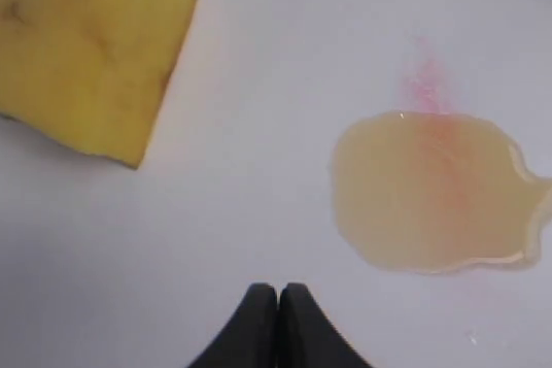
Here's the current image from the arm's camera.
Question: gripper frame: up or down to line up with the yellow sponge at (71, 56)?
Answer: up

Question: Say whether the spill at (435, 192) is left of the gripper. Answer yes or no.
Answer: no

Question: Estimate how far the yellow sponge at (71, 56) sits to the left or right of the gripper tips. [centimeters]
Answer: left 8.8

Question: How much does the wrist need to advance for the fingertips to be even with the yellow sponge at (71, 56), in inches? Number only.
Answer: 5.3

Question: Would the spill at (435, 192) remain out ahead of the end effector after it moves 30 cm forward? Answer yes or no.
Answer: no

